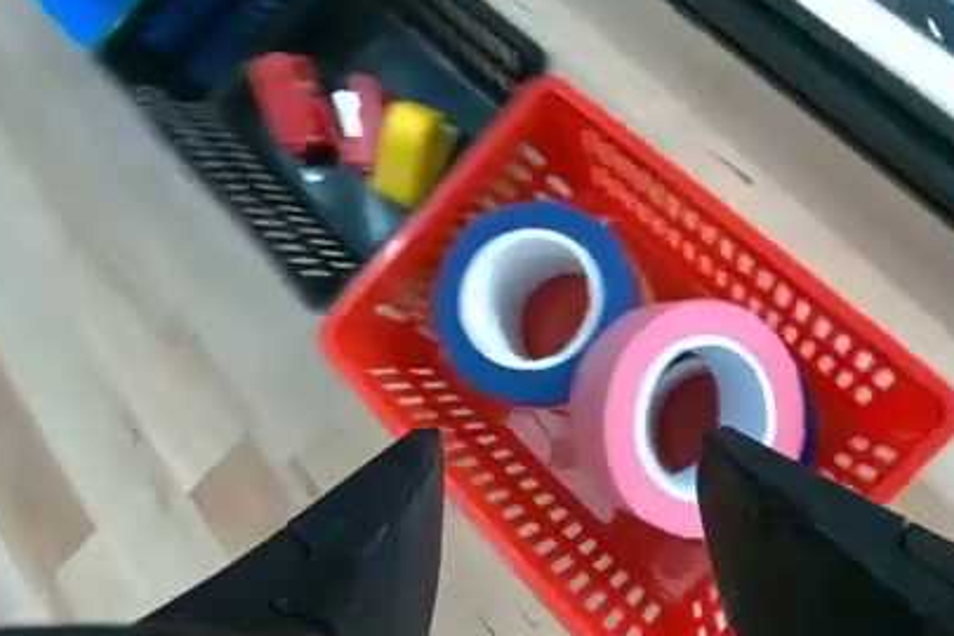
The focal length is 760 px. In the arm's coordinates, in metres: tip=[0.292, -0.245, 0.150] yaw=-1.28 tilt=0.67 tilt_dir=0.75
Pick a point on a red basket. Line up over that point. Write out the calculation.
Red basket: at (849, 385)
Going straight down, the gripper lands at: (667, 476)
Offset right in the picture ≈ 0.050 m
Offset up in the picture ≈ 0.028 m
Picture right, in the arm's axes = (cos(yaw), sin(yaw)) = (cos(-1.28), sin(-1.28)) = (0.287, -0.958)
Picture up, in the arm's axes = (-sin(yaw), cos(yaw)) = (0.958, 0.287)
Move = offset right · picture right + offset up · picture up = 0.050 · (0.287, -0.958) + 0.028 · (0.958, 0.287) = (0.041, -0.040) m
Goal = tip + move = (0.292, -0.245) + (0.041, -0.040) = (0.333, -0.285) m
Length of the move = √(0.041² + (-0.040)²) = 0.057 m
Lined up before moving (within 0.02 m)? 0.057 ≥ 0.02, so no
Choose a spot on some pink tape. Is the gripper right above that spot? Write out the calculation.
Pink tape: at (696, 408)
Going straight down, the gripper lands at: (667, 476)
Offset right in the picture ≈ 0.005 m
Offset up in the picture ≈ 0.021 m
Picture right, in the arm's axes = (cos(yaw), sin(yaw)) = (cos(-1.28), sin(-1.28)) = (0.287, -0.958)
Picture up, in the arm's axes = (-sin(yaw), cos(yaw)) = (0.958, 0.287)
Move = offset right · picture right + offset up · picture up = 0.005 · (0.287, -0.958) + 0.021 · (0.958, 0.287) = (0.022, 0.001) m
Goal = tip + move = (0.292, -0.245) + (0.022, 0.001) = (0.314, -0.244) m
Length of the move = √(0.022² + 0.001²) = 0.022 m
Lined up (within 0.02 m)? 0.022 ≥ 0.02, so no
